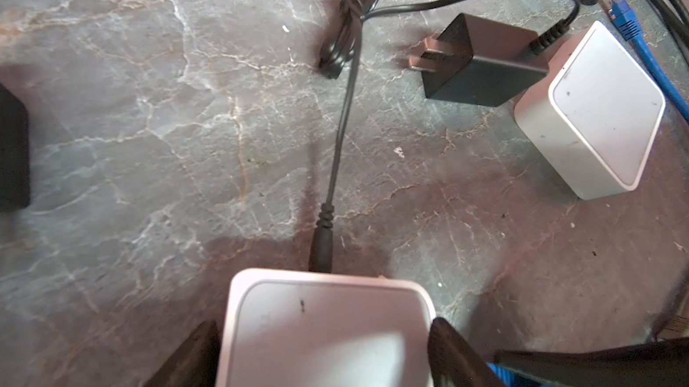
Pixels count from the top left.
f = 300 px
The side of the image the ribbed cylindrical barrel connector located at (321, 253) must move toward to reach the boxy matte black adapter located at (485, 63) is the right.
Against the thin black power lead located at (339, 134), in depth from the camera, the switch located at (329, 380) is closer.
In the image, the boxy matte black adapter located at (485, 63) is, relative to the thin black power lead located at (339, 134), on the right.
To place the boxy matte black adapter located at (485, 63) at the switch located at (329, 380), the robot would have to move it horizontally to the left in the image.
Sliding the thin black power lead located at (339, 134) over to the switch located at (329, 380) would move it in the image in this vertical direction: down.
